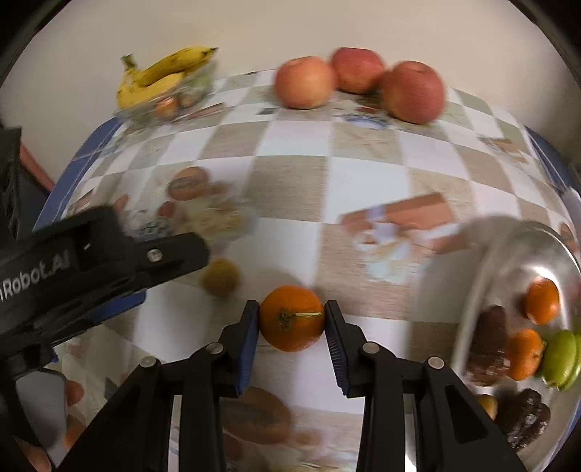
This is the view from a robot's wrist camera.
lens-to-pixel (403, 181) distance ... 15.6 cm
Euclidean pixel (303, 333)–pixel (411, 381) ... 5.5 cm
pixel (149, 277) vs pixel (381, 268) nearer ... Pixel (149, 277)
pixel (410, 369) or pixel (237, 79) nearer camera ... Pixel (410, 369)
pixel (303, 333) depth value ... 10.1 cm
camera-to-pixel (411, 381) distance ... 6.2 cm
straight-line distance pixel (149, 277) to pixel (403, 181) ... 17.9 cm
